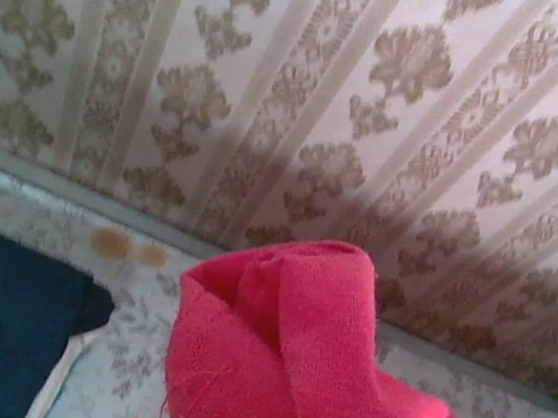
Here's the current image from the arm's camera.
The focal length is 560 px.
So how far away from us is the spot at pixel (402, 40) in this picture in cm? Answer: 43.0 centimetres.
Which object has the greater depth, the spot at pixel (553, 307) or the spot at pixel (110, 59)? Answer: The spot at pixel (553, 307).
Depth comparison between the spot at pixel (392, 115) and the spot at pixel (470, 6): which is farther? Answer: The spot at pixel (392, 115).
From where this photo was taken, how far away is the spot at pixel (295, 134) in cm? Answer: 51.6 centimetres.
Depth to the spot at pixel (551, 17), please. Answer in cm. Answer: 39.0 centimetres.
